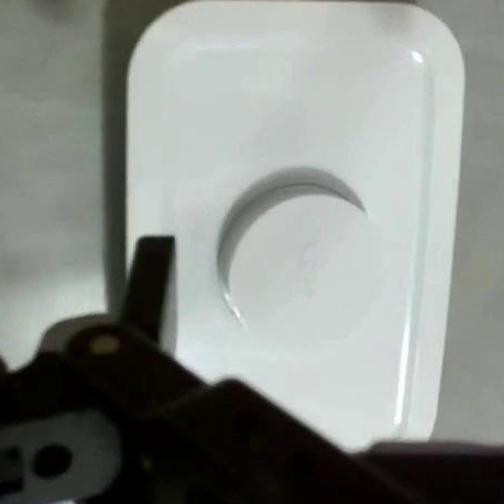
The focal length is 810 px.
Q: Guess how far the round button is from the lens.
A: 0.250 m
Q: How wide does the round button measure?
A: 0.051 m
